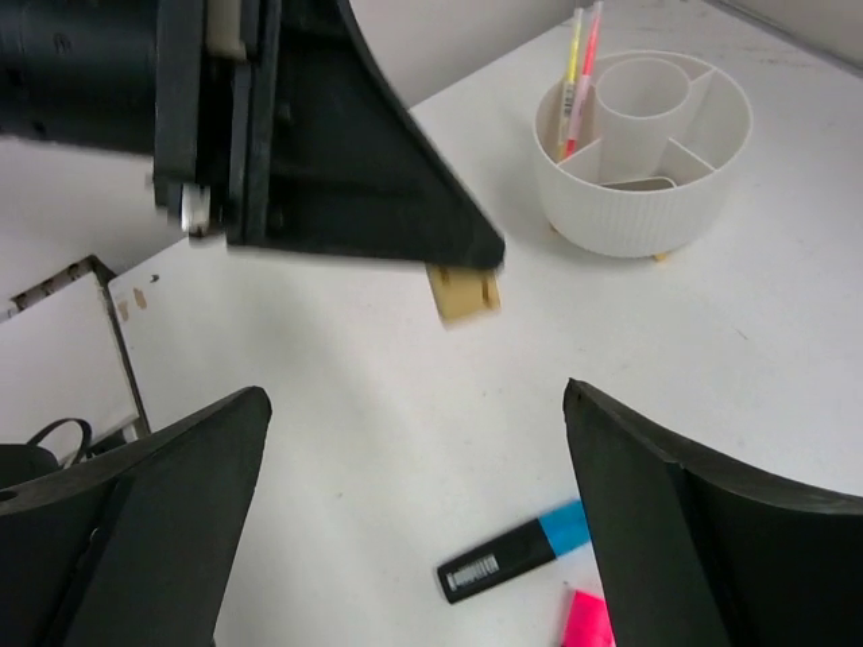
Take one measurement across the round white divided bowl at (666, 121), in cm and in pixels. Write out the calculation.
Actual size ≈ 13.7 cm
Opposite edges: (534, 154), (738, 154)
Apparent size = 738 − 534 = 204 px
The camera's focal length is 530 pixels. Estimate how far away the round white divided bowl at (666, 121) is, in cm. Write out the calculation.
Distance = focal length × actual size ÷ apparent size = 530 × 13.7 ÷ 204 = 35.6 cm
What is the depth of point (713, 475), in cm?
8.1
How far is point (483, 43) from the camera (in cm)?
60.9
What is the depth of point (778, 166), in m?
0.45
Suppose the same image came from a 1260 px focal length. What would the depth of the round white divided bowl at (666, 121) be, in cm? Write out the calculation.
Distance = focal length × actual size ÷ apparent size = 1260 × 13.7 ÷ 204 = 84.6 cm
